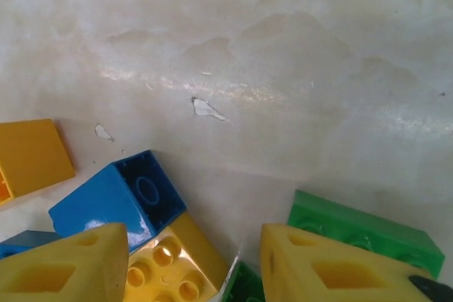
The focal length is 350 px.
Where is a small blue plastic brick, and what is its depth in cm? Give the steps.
Pixel: (131, 193)
Endpoints: (94, 176), (138, 245)
Size in the image = sqrt((138 - 94)**2 + (245 - 176)**2) = 82 px
Actual size ~ 3.1 cm
Depth = focal length * actual size / size in the image = 350 * 3.1 / 82 = 13.2 cm
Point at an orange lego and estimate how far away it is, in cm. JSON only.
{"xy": [5, 162], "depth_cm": 13.8}
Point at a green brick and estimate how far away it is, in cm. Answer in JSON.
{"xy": [321, 216], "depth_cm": 11.9}
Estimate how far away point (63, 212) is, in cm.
13.9
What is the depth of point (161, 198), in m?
0.14
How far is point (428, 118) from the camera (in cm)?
12.4
